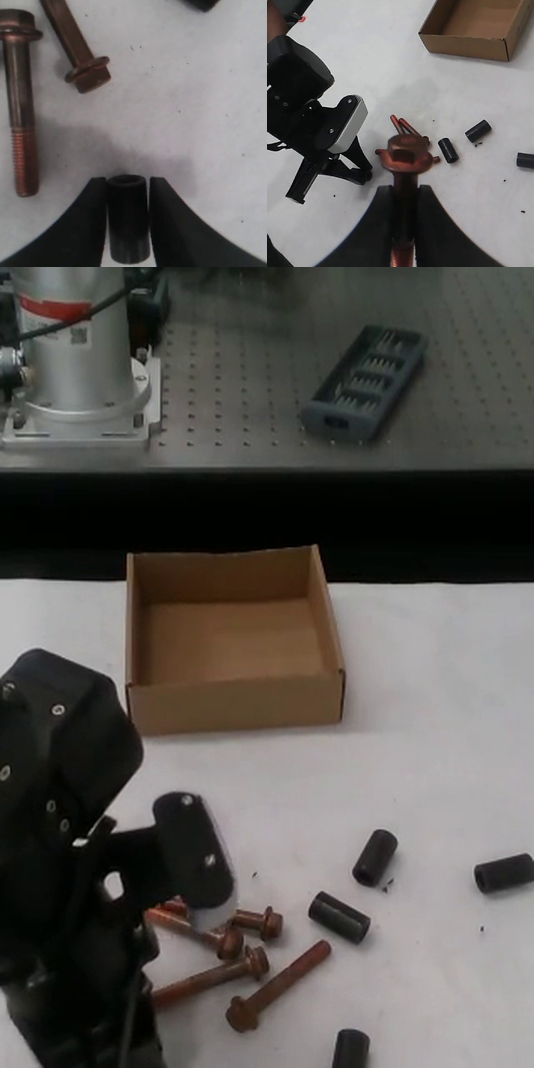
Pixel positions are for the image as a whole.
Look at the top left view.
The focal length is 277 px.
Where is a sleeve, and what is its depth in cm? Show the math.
Pixel: (127, 225)
Endpoints: (108, 221), (148, 218)
Span in pixels = sqrt((148 - 108)^2 + (221 - 218)^2) = 40 px
Physical span: about 1.6 cm
Distance = focal length * physical span / span in pixels = 277 * 1.6 / 40 = 11.1 cm
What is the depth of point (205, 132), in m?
0.128
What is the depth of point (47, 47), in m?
0.110
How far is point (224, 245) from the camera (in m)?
0.069
